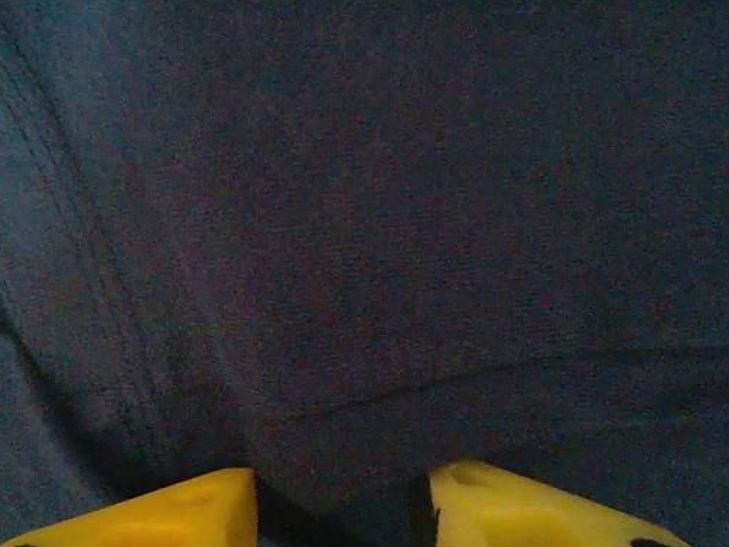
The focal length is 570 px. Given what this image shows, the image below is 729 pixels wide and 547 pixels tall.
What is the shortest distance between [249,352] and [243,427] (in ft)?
0.051

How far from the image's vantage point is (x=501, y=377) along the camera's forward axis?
87 millimetres

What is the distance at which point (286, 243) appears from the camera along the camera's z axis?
8.6 cm

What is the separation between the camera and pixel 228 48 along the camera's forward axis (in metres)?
0.082

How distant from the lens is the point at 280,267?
0.285 feet

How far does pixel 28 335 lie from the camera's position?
0.334 ft

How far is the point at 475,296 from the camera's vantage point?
85 mm

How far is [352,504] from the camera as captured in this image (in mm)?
101

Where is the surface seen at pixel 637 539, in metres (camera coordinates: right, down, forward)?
(0.030, 0.029, 0.065)

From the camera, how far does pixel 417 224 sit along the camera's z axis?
8.5cm

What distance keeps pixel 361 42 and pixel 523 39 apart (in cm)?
2.2

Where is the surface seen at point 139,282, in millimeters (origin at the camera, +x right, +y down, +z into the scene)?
(-40, 2, 98)

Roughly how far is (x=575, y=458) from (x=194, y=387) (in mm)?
66

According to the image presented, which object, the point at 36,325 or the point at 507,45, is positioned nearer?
the point at 507,45

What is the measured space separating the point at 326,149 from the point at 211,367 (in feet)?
0.143

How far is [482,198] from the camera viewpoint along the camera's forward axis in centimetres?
8.4

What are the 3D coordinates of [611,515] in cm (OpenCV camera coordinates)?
(3.0, 2.9, 7.0)

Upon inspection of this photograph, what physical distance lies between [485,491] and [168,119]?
0.071m

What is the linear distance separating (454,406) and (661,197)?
0.042 metres
